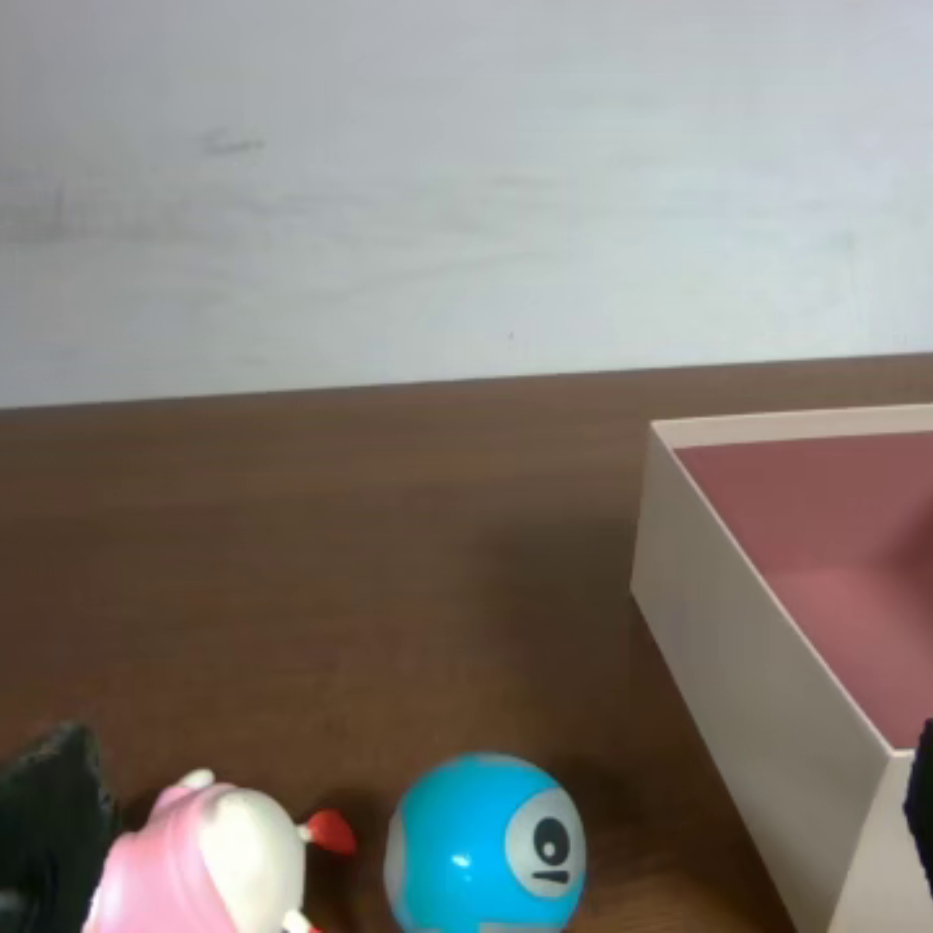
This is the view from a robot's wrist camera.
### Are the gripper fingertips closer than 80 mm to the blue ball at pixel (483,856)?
No

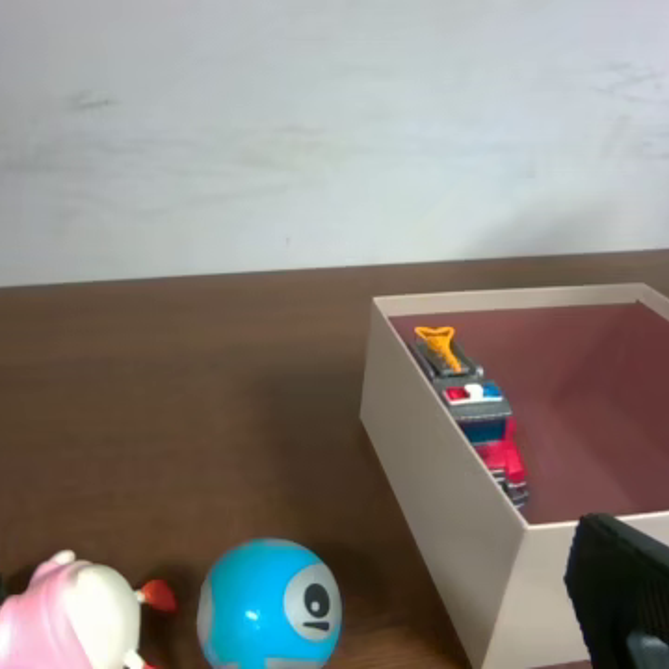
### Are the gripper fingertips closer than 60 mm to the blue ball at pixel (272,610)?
No

